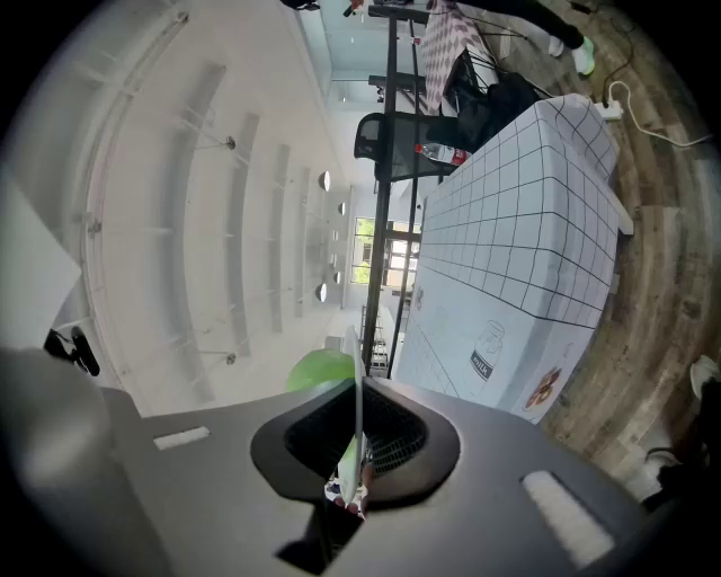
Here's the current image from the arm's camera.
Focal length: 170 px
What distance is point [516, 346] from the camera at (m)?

Estimated at 0.249 metres.

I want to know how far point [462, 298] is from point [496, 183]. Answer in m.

Best guess: 0.332 metres.

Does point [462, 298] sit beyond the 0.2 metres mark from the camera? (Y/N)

Y.

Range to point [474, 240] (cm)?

Close to 42.4 centimetres.

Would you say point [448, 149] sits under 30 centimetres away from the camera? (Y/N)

N.

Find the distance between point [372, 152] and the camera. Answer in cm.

Depth: 76.7 centimetres.

